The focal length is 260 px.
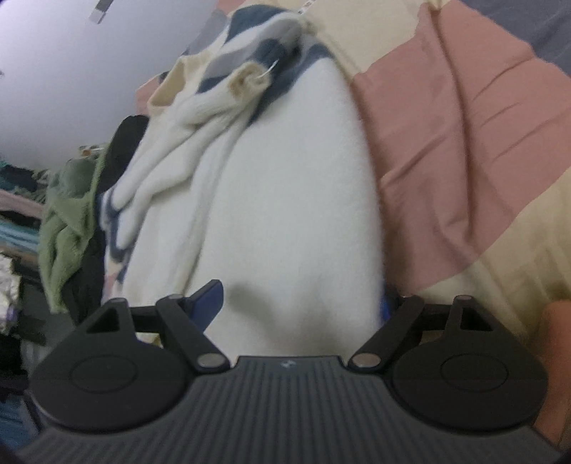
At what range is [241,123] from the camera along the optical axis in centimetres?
21.6

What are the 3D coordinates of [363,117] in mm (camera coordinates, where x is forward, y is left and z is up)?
(170, -50, 71)

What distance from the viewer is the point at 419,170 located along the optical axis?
13.5 cm

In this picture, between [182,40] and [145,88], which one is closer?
[145,88]

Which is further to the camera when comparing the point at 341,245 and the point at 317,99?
the point at 317,99

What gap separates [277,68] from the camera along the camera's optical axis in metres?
0.205

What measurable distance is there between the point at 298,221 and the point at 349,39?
0.177 m

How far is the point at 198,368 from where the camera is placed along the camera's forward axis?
0.053 m

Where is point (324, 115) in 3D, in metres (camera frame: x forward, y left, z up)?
(0.163, -0.022, 0.068)

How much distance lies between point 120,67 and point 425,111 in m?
1.868

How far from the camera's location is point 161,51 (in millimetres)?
1281

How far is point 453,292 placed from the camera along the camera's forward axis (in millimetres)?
105

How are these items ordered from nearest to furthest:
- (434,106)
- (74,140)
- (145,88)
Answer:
(434,106) < (145,88) < (74,140)

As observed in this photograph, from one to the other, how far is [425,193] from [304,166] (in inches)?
2.93

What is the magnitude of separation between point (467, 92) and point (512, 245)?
100 millimetres

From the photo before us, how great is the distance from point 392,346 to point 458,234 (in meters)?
0.075

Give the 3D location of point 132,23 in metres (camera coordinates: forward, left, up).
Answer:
(1.046, 0.940, 1.168)

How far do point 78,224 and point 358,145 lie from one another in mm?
785

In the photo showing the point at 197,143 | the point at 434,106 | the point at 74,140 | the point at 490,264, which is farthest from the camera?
the point at 74,140

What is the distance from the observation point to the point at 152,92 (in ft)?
2.163

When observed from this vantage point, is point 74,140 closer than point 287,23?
No

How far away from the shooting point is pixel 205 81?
28.9cm

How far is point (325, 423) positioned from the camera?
0.038 meters
